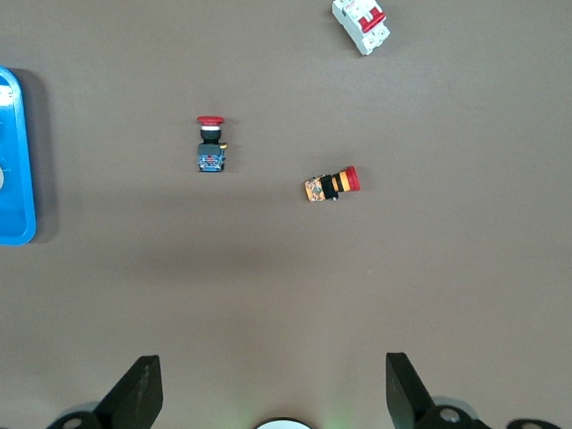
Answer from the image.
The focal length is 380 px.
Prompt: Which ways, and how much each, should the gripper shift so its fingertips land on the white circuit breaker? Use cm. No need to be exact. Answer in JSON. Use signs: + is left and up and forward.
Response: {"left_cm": -9, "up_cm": 28, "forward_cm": 34}

